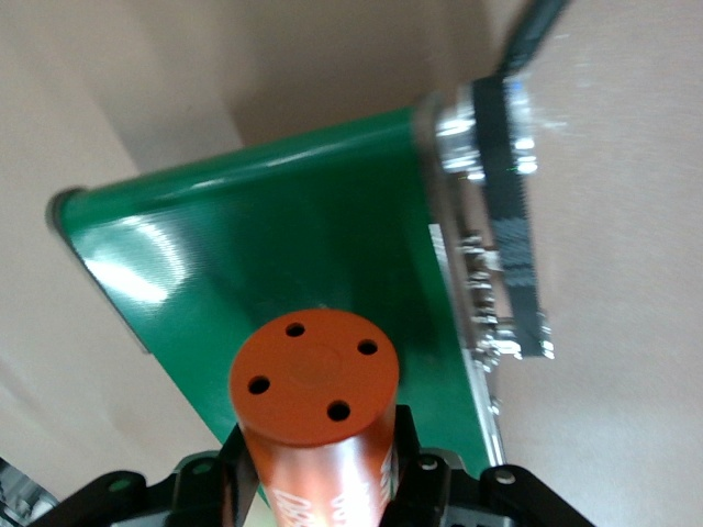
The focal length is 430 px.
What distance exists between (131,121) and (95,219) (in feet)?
0.255

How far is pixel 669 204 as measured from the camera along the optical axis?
165 millimetres

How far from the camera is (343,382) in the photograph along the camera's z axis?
11.1 cm

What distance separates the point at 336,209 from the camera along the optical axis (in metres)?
0.129

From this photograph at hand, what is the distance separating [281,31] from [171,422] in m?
0.370

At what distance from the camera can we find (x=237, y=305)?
16.6 centimetres

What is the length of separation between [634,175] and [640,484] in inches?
8.51

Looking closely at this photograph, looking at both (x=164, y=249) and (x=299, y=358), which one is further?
(x=164, y=249)

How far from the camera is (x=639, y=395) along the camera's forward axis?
0.225 metres

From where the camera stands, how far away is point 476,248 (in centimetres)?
13.1

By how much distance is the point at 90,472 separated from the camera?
1.896ft

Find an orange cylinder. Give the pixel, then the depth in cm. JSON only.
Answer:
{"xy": [313, 379], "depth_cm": 11.2}

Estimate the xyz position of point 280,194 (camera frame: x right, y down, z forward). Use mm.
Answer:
(-23, -23, 132)

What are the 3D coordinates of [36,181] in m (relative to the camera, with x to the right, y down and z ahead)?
(-0.197, -0.054, 0.261)

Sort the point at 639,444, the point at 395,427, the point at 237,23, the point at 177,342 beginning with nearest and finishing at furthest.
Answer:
the point at 395,427
the point at 237,23
the point at 177,342
the point at 639,444

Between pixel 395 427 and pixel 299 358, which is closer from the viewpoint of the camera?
pixel 299 358

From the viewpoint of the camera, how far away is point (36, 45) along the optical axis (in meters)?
0.204

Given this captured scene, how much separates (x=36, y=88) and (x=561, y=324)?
295 mm
